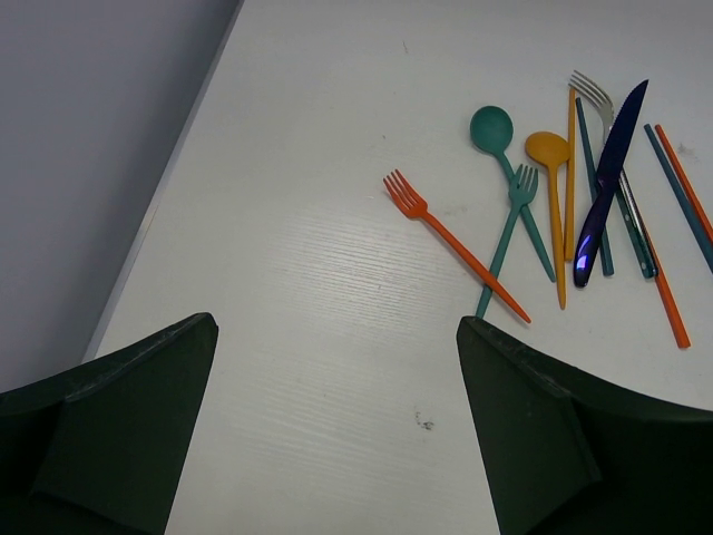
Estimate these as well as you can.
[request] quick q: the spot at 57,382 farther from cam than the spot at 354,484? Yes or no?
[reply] No
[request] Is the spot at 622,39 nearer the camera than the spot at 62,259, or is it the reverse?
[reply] the spot at 62,259
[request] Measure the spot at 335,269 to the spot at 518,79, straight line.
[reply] approx 271mm
